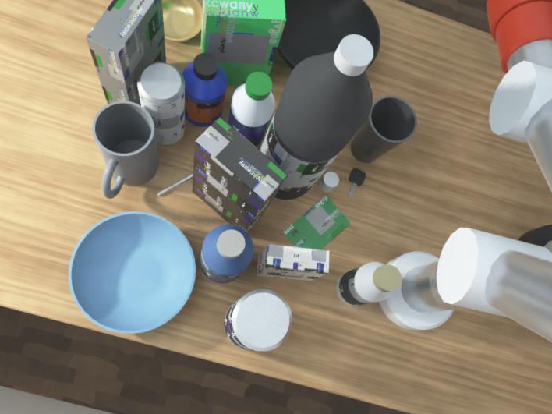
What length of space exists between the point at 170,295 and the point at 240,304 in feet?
0.442

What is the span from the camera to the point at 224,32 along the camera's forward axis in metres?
0.602

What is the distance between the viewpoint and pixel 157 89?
56.6cm

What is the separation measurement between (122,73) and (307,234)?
0.316m

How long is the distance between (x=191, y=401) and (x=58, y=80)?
1014 millimetres

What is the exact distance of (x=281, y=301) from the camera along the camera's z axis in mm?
542

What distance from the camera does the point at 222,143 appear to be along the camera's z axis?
1.679 feet

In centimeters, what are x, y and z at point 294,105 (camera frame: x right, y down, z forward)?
(1.8, -9.7, 47.6)

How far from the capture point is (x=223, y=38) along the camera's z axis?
61.5cm

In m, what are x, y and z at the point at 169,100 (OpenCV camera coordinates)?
(-0.121, -0.120, 0.568)

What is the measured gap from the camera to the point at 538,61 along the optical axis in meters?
0.531

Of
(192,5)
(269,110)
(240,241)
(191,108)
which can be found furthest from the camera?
(192,5)

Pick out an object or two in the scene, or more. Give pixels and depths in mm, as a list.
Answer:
- bowl [181, 16]: 741 mm
- bottle [204, 90]: 618 mm
- box [234, 175]: 506 mm

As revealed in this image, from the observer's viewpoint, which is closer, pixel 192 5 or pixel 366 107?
pixel 366 107

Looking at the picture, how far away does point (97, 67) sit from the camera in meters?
0.562

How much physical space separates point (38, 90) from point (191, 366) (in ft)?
3.165

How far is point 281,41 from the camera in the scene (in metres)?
0.741

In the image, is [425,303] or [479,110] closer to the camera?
[425,303]
